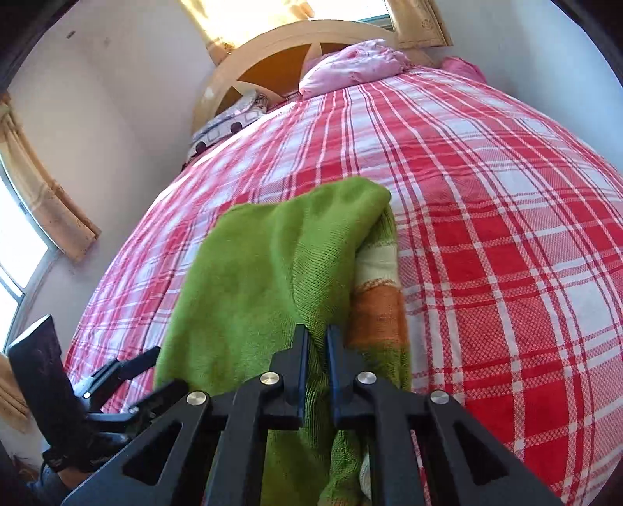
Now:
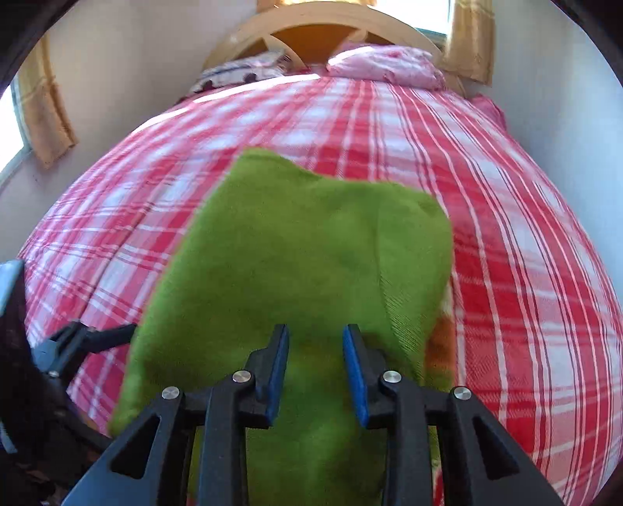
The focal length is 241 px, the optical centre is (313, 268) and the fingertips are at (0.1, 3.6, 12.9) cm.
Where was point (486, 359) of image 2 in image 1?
[487, 327]
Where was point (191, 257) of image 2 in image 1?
[190, 309]
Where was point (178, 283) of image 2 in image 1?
[183, 330]
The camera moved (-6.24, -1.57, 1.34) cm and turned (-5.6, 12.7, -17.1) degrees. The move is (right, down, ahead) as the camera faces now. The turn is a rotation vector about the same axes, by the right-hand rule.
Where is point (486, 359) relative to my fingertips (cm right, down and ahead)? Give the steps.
Match in image 1: (487, 327)
Lens distortion: too large to triangulate
Depth by eye ≈ 13.8 cm
Right of the camera ≈ 13.3 cm
Down from the camera ≈ 6.9 cm
Offset = (right, down, depth) − fingertips = (13.3, 6.9, 13.8) − (0.1, 3.6, 12.9) = (13.2, 3.3, 0.9) cm
Between the fingers? no
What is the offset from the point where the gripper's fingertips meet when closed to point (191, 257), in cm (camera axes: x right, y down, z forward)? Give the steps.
Match in image 1: (190, 309)
Lens distortion: too large to triangulate
Depth by eye ≈ 14.9 cm
Right of the camera ≈ -8.3 cm
Down from the camera ≈ -0.7 cm
Offset = (right, down, depth) − fingertips = (-8.3, -0.7, 14.9) − (0.1, 3.6, 12.9) = (-8.4, -4.3, 2.0) cm
Between the fingers? no
